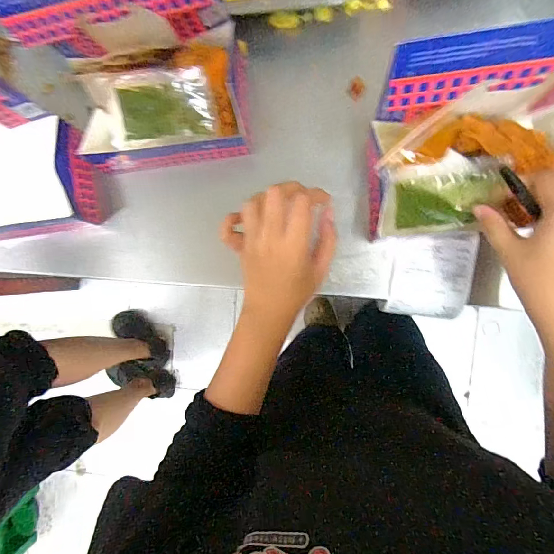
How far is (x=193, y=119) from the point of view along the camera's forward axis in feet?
1.247

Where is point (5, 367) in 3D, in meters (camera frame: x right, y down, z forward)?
(-0.636, 0.215, 0.824)

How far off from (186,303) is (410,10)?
115.0 cm

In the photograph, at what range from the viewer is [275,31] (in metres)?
0.418

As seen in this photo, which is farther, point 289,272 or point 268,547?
point 289,272

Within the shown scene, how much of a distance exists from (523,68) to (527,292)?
6.19 inches

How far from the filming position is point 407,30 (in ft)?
1.441

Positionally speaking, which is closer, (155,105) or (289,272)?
(289,272)

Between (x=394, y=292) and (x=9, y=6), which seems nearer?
(x=9, y=6)

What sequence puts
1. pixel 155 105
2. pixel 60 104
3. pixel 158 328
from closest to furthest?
pixel 155 105 < pixel 60 104 < pixel 158 328

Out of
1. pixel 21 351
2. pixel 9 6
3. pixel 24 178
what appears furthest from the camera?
pixel 21 351

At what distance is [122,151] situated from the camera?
398 millimetres

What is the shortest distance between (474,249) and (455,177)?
0.326 ft

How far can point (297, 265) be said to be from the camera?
31.0 cm

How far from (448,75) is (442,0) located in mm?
222

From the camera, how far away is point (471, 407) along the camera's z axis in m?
1.204

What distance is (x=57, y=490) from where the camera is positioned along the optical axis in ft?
4.714

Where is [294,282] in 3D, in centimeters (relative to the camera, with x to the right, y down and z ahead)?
(1.5, 0.6, 31.6)

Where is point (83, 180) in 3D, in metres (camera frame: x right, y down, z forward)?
(-0.228, -0.112, 0.433)

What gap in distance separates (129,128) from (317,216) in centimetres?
22.2

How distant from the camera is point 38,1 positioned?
0.293 m

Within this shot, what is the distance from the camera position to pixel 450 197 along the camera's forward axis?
0.338m

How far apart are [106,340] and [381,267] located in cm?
98.3
